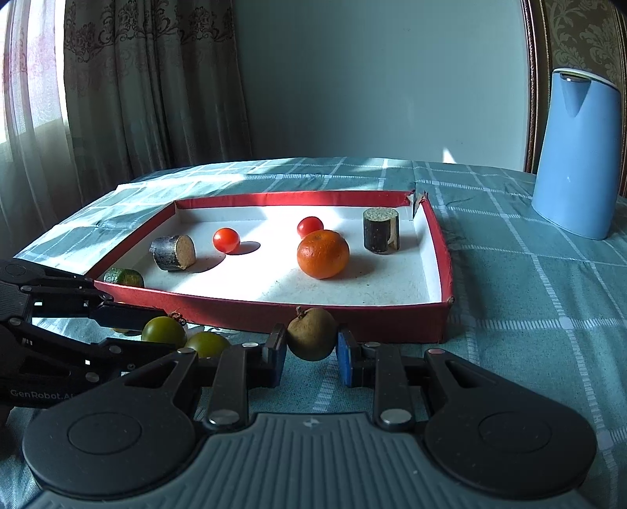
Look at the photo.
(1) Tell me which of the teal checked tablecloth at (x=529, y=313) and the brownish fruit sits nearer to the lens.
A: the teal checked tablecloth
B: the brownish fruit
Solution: B
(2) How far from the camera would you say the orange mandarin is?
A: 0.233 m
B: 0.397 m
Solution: A
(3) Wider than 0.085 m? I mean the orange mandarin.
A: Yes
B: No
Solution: B
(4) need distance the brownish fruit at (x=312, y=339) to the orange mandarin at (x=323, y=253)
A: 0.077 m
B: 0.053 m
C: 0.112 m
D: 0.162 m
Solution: C
